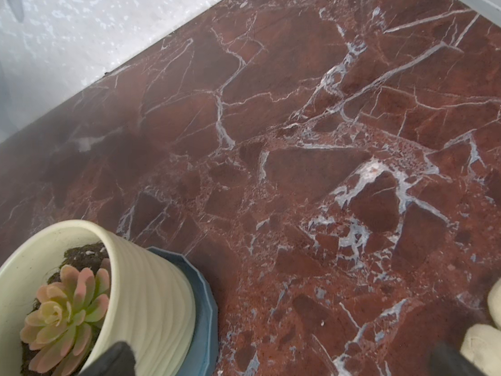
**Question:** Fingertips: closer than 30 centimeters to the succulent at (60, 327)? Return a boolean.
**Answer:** True

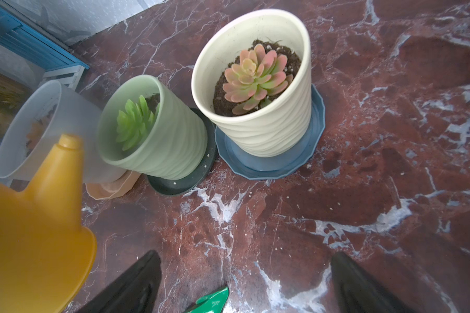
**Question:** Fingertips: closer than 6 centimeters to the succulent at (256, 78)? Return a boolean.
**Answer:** False

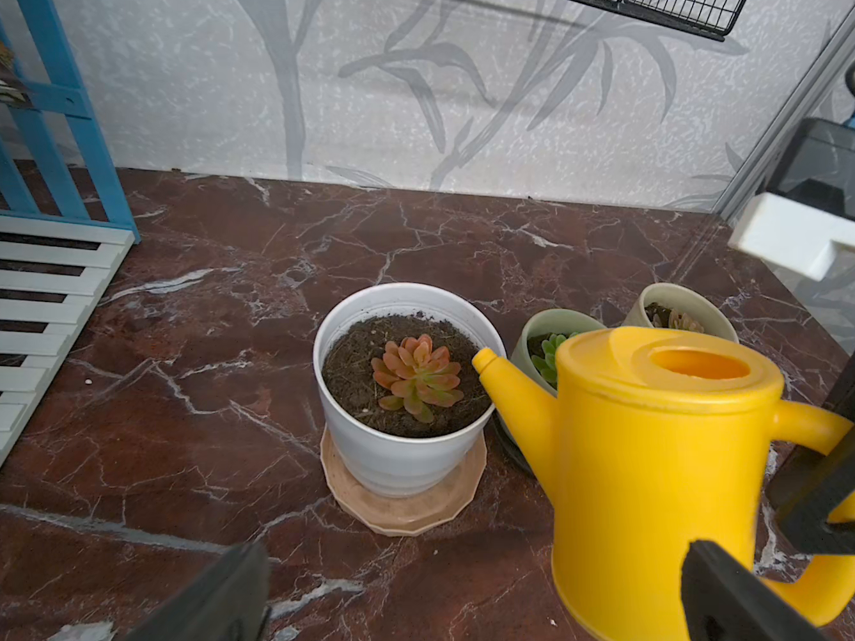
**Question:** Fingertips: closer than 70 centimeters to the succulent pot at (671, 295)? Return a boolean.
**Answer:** True

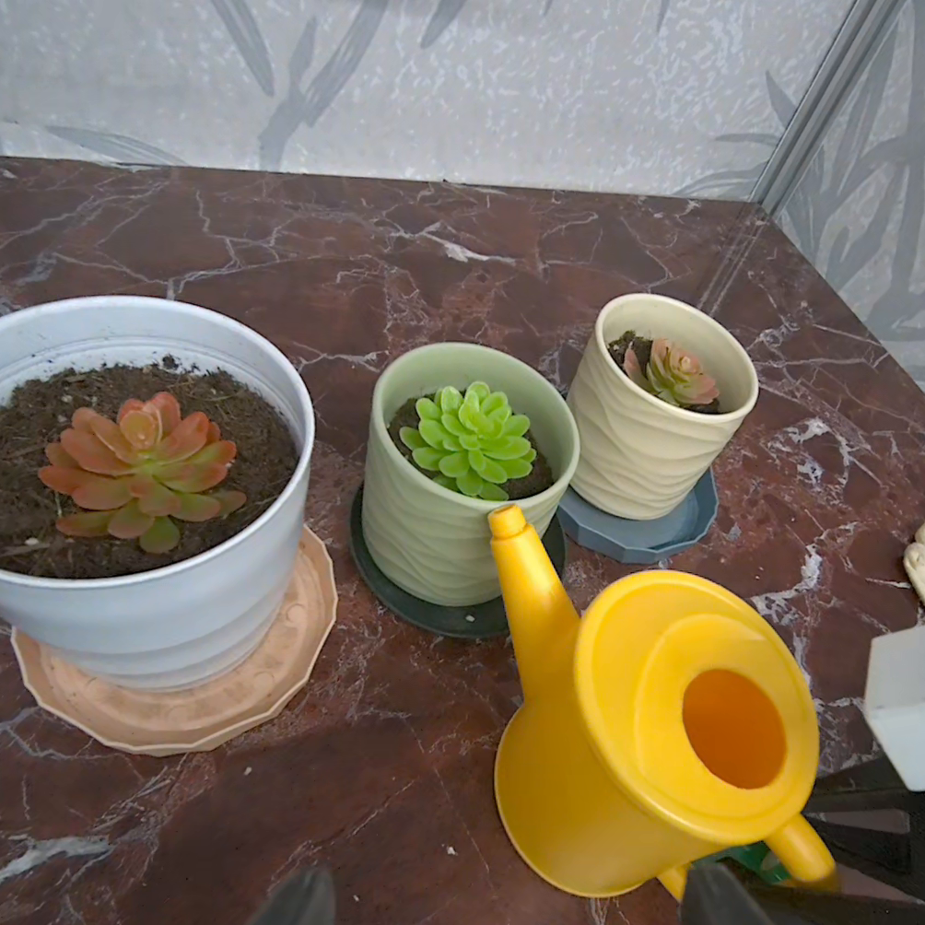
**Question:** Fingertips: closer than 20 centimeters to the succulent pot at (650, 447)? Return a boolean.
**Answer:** False

